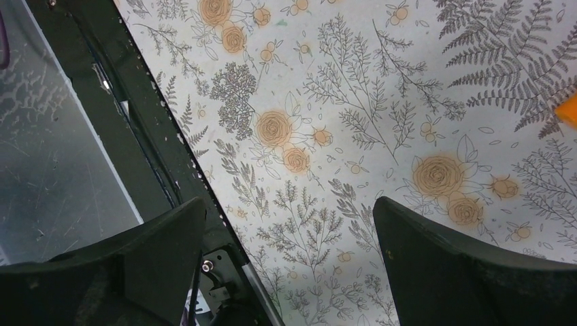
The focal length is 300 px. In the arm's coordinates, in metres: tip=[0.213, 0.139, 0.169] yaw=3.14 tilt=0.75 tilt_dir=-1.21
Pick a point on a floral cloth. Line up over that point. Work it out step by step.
Floral cloth: at (326, 136)
Spot straight below the gripper: (342, 156)
Offset right in the picture ~ -0.016 m
Offset up in the picture ~ 0.020 m
Picture right, in the arm's axes = (cos(yaw), sin(yaw)) = (cos(3.14), sin(3.14)) = (-1.000, 0.002)
Picture up, in the arm's axes = (-sin(yaw), cos(yaw)) = (-0.002, -1.000)
Move = offset right * picture right + offset up * picture up = -0.016 * (-1.000, 0.002) + 0.020 * (-0.002, -1.000) = (0.016, -0.020) m
Goal = tip + move = (0.213, 0.139) + (0.016, -0.020) = (0.229, 0.119) m
Distance to move = sqrt(0.016**2 + (-0.020)**2) = 0.026 m
Already lined up (within 0.02 m)? 0.026 >= 0.02, so no
